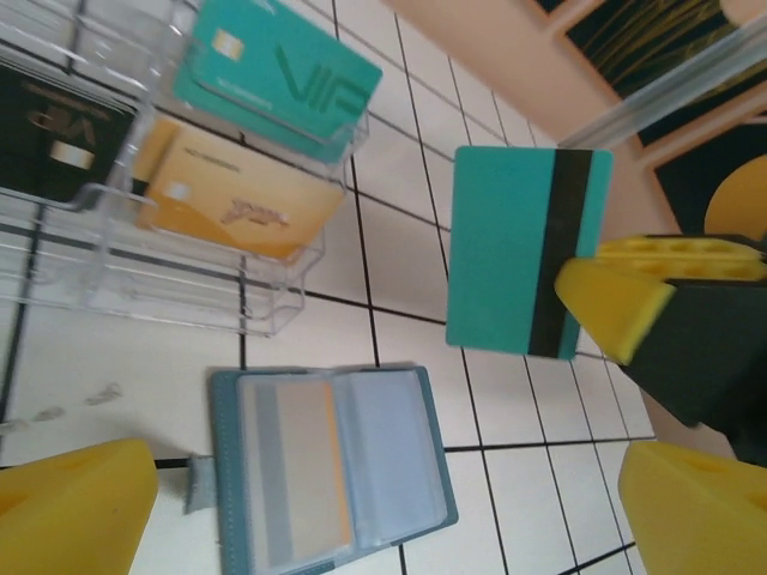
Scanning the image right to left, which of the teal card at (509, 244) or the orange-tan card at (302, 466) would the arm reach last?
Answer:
The orange-tan card.
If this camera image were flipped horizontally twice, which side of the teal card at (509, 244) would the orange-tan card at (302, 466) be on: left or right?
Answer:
Left.
